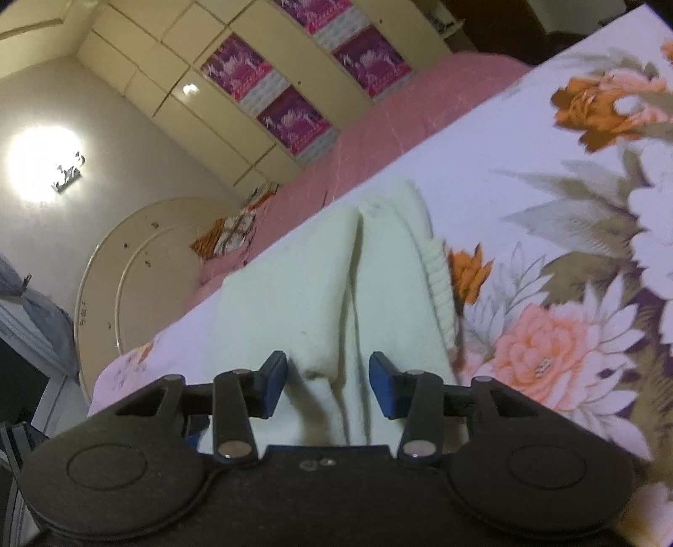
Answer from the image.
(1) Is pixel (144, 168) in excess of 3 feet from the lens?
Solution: Yes
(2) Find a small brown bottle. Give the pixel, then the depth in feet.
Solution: Can't see any small brown bottle
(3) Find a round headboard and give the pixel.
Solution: (138, 269)
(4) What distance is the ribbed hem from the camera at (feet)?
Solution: ~0.5 feet
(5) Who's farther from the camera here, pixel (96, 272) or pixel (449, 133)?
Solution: Pixel (96, 272)
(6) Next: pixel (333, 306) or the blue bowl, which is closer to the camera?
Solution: Not in frame
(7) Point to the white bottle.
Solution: No white bottle visible
